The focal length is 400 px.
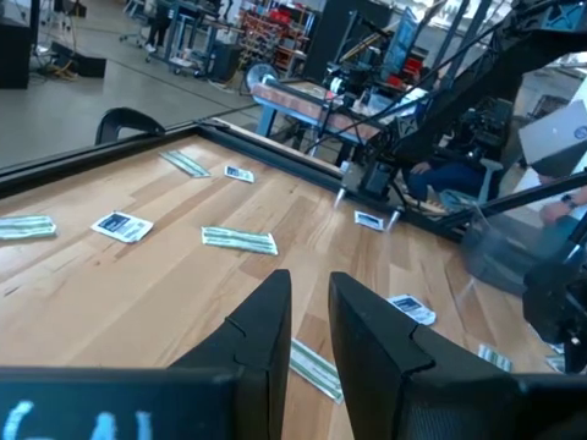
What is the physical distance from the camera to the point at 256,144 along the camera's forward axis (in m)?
0.84

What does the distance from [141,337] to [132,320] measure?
19 mm

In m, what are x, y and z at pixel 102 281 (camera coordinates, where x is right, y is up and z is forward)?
(-0.165, -0.053, 0.334)

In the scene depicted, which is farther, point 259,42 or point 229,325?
point 259,42

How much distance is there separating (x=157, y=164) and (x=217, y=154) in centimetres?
16.2

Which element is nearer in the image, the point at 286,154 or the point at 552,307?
the point at 552,307

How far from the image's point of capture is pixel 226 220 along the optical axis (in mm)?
511

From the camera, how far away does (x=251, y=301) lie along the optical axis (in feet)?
0.27

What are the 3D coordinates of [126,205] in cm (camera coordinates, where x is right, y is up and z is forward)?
(-19.5, 1.6, 45.6)

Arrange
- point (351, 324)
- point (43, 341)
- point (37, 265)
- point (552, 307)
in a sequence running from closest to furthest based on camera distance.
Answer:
point (351, 324) < point (43, 341) < point (37, 265) < point (552, 307)

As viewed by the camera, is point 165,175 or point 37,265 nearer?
point 37,265

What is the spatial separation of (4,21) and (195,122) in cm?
343.8

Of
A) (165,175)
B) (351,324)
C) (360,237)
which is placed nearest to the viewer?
(351,324)

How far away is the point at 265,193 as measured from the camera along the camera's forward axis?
64.4 cm

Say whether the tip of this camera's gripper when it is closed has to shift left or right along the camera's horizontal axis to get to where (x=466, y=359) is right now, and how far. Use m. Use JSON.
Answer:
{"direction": "right", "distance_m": 0.021}

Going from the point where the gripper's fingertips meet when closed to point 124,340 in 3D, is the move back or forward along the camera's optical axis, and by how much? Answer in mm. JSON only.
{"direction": "forward", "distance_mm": 178}

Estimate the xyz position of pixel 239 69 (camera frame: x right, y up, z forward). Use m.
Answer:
(-0.611, 1.681, 4.397)

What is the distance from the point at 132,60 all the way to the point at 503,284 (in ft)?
16.79

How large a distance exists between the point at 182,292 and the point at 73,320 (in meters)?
0.09

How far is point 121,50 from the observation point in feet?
15.20

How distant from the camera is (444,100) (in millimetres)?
606

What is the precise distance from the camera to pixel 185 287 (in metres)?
0.36

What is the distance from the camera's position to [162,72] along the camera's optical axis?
178.24 inches

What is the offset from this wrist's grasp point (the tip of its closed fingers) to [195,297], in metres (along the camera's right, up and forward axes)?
(-0.096, -0.050, 0.247)

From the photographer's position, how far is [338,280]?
3.97 inches

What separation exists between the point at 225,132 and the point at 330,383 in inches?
25.35

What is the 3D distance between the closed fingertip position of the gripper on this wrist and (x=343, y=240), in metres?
0.48
